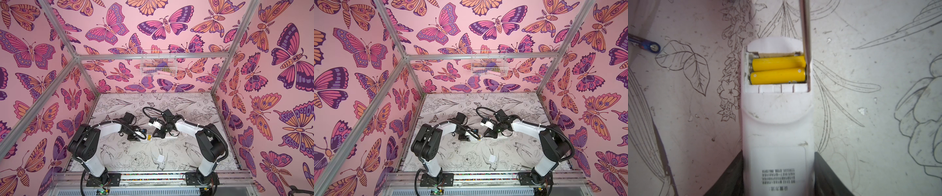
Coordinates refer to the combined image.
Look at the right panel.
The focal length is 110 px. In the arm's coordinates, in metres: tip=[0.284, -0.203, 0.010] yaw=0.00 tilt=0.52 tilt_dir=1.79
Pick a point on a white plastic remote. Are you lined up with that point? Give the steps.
White plastic remote: at (775, 135)
Where the gripper would land: (777, 159)
Error right in the picture ≈ 0.001 m
Error up in the picture ≈ 0.023 m
Picture right, in the arm's axes = (cos(yaw), sin(yaw)) = (cos(0.00), sin(0.00)) = (1.000, 0.000)
Picture up, in the arm's axes = (-sin(yaw), cos(yaw)) = (0.000, 1.000)
Move = error right · picture right + error up · picture up = 0.001 · (1.000, 0.000) + 0.023 · (0.000, 1.000) = (0.001, 0.023) m
Goal = tip + move = (0.284, -0.203) + (0.001, 0.023) = (0.285, -0.180) m
Length of the move = √(0.001² + 0.023²) = 0.023 m
Lined up (within 0.02 m)? 0.023 ≥ 0.02, so no
